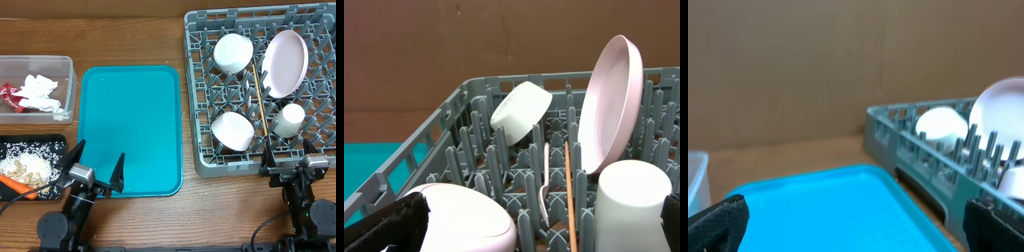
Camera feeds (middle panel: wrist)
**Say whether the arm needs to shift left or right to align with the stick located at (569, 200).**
Right!

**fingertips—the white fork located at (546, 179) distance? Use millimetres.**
Looks like 250 millimetres.

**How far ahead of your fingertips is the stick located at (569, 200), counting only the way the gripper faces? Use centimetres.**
It's 16.4 centimetres.

